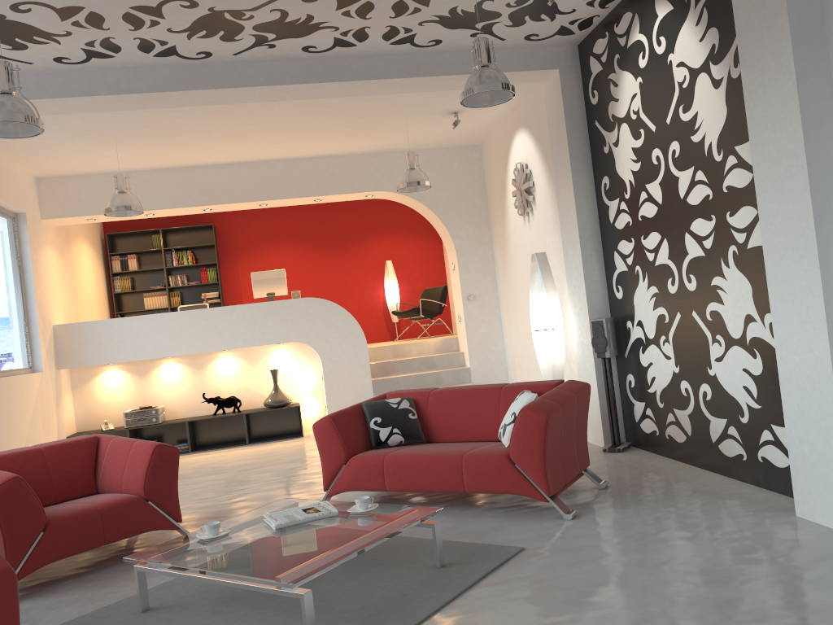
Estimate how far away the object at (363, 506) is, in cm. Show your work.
Endpoints: (347, 510), (378, 504)
Real size ≈ 17.3 cm
Size in pixels = √((378 − 347)² + (510 − 504)²) = 32 px
Focal length ≈ 720 px
Depth = focal length × real size ÷ size in pixels = 720 × 17.3 ÷ 32 = 389.2 cm
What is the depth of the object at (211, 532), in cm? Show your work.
Endpoints: (198, 538), (228, 530)
Real size ≈ 16.3 cm
Size in pixels = √((228 − 198)² + (538 − 530)²) = 31 px
Depth = focal length × real size ÷ size in pixels = 720 × 16.3 ÷ 31 = 378.6 cm
